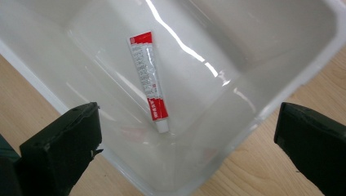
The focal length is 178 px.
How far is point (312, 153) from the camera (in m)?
0.068
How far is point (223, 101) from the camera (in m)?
0.213
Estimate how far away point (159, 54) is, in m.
0.240
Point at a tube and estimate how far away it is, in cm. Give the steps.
Location: (149, 81)
Opposite edges: (139, 34), (159, 132)
Size in pixels = sqrt((159 - 139)^2 + (132 - 34)^2) = 100 px
Actual size ≈ 13.4 cm
Depth = focal length * actual size / size in pixels = 178 * 13.4 / 100 = 23.9 cm
